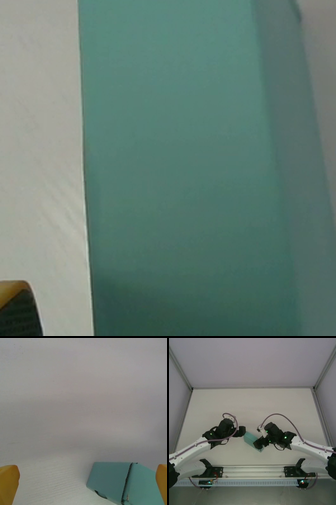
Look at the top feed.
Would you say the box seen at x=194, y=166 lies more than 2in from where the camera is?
Yes.
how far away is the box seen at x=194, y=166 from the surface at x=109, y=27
1.4in.
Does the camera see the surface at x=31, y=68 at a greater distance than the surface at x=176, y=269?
Yes.
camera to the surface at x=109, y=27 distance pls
4.2in.
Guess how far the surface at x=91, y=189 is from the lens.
4.1in.
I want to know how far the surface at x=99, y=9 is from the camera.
4.2in.
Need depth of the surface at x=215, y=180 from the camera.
3.7in.
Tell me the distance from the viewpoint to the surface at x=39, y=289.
9.4in.
